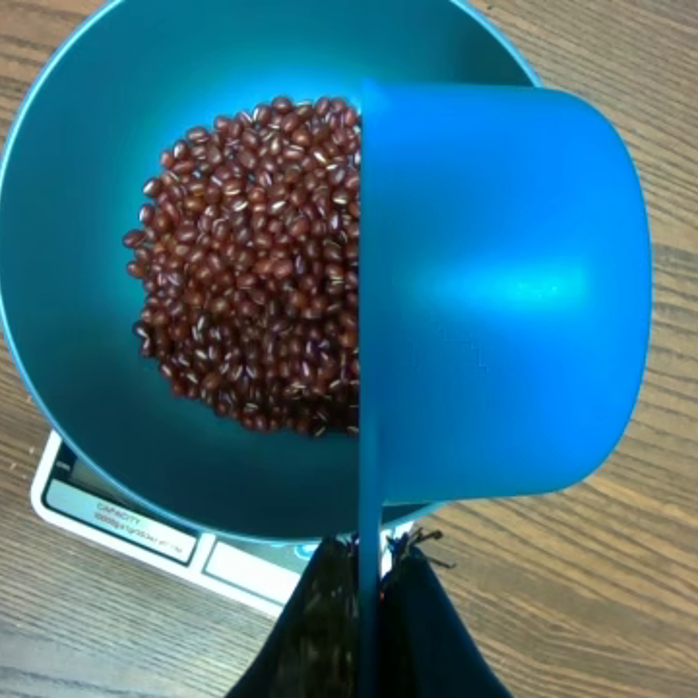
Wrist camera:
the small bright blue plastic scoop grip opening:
1.7 in
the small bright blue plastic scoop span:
2.7 in
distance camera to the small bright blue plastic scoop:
3.6 in
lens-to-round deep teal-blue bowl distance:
7.3 in
